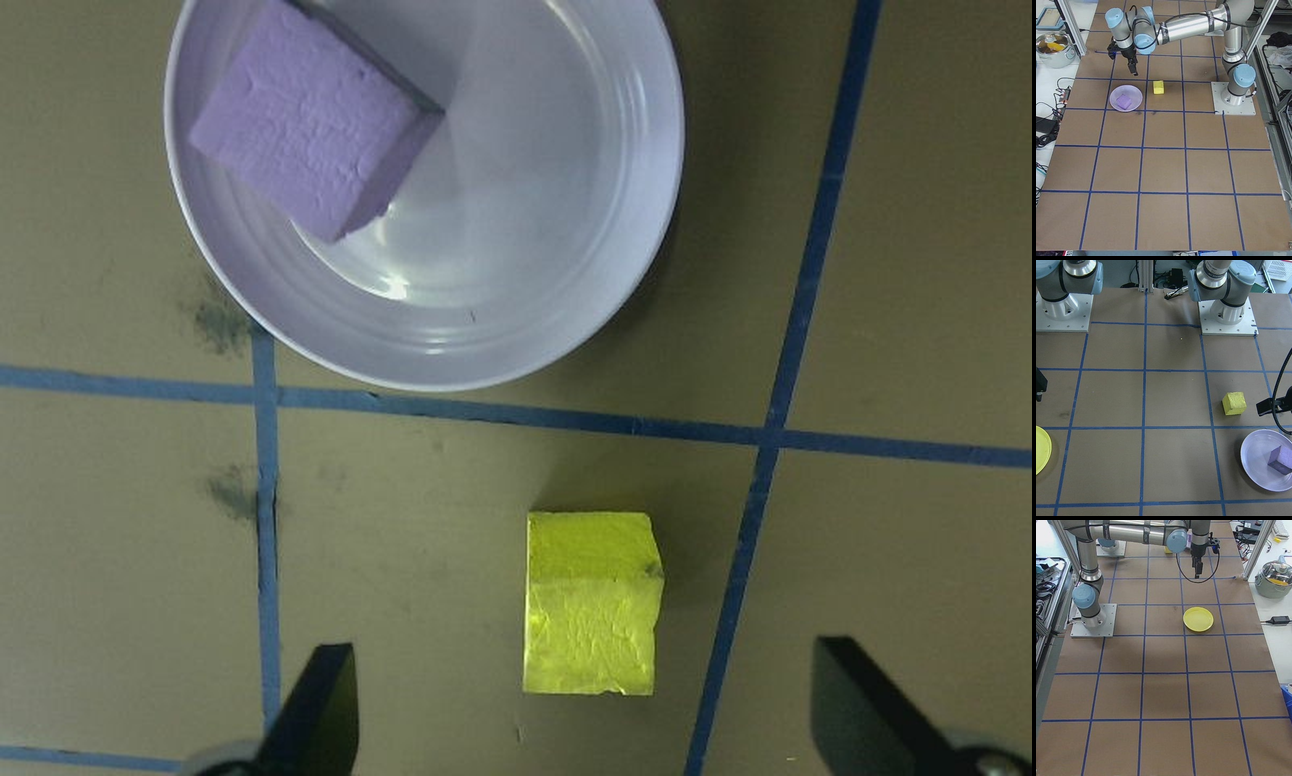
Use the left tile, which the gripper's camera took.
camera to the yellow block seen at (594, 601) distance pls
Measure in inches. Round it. I'd say 13 inches.
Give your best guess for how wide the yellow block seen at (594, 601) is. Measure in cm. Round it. Best guess: 6 centimeters.
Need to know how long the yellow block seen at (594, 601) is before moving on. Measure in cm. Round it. 8 centimeters end to end.
